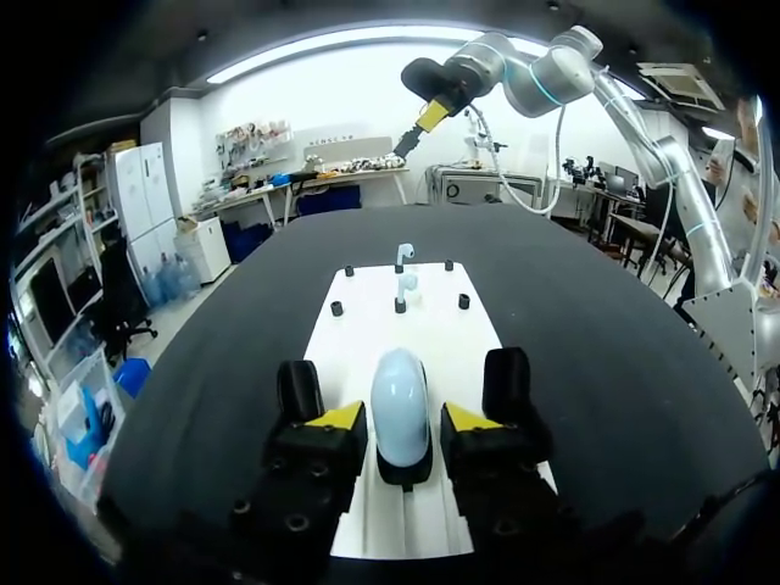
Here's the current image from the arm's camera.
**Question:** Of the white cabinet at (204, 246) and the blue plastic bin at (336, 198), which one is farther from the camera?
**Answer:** the blue plastic bin

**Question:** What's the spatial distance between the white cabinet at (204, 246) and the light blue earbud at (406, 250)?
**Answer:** 263.6 cm

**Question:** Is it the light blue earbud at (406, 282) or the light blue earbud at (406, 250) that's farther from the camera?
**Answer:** the light blue earbud at (406, 250)

